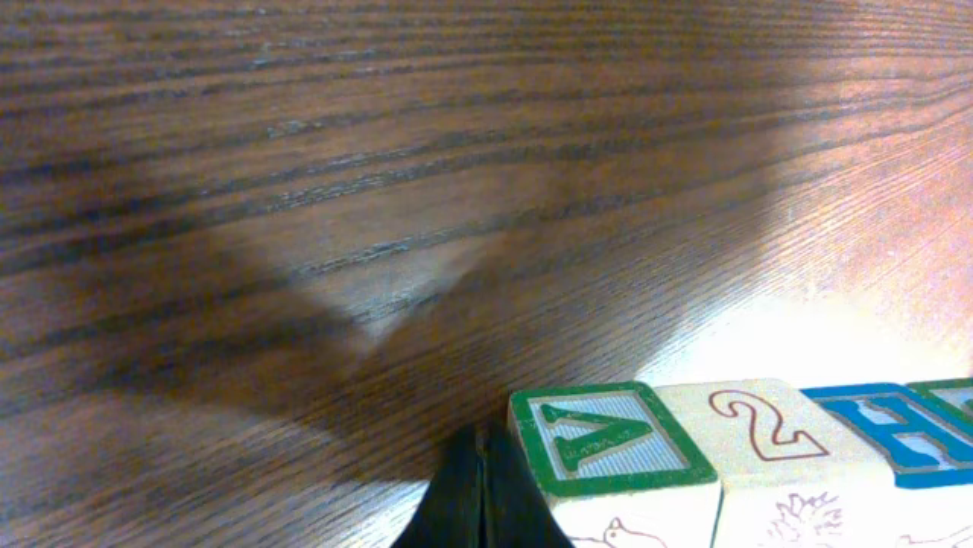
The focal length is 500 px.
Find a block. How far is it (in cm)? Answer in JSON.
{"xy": [624, 471], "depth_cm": 8.0}
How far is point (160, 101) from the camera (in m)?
0.05
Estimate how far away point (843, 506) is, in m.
0.08
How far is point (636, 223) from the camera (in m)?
0.11
